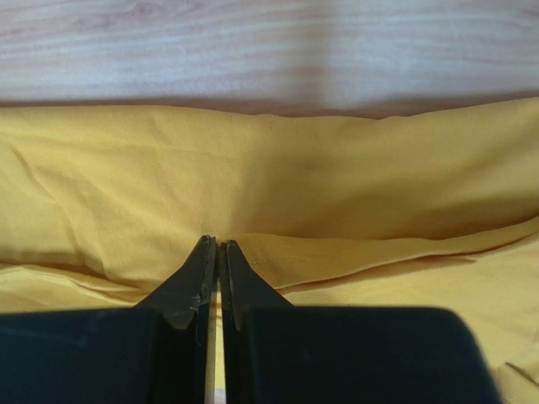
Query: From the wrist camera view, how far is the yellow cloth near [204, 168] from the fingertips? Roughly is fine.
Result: 5cm
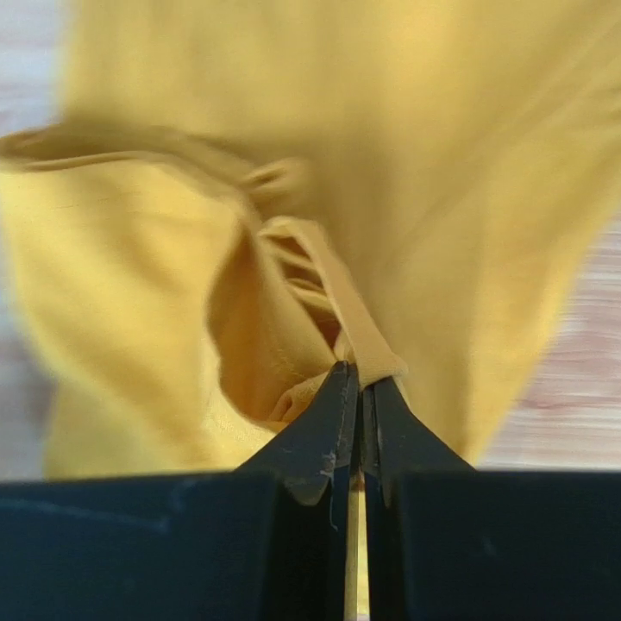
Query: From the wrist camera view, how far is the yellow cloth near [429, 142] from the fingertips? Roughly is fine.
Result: 11cm
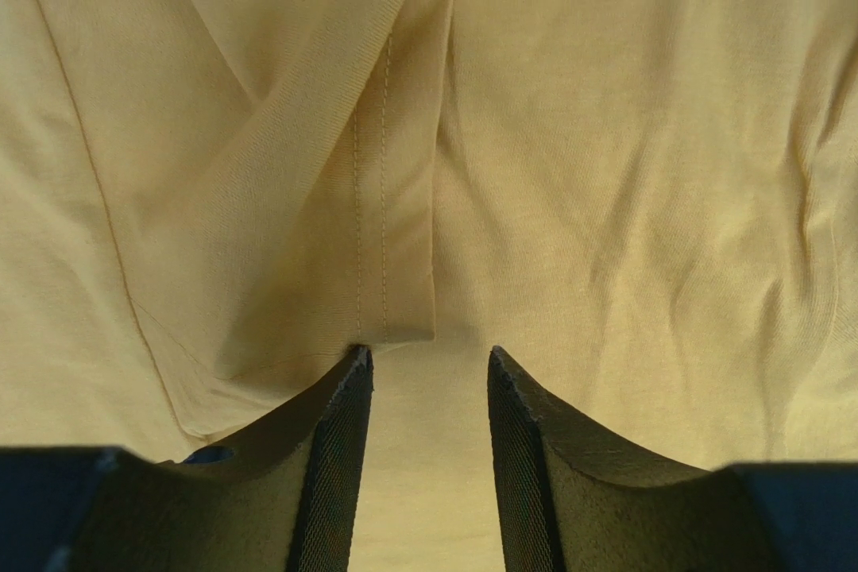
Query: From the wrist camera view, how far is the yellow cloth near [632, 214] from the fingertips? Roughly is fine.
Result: 7cm
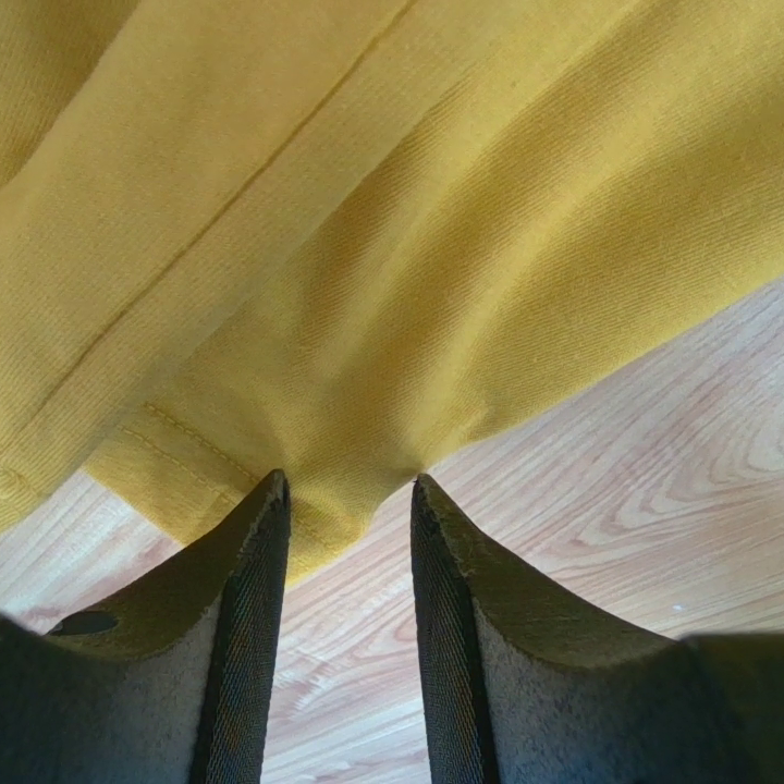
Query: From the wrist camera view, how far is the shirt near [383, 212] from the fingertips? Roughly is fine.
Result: 6cm
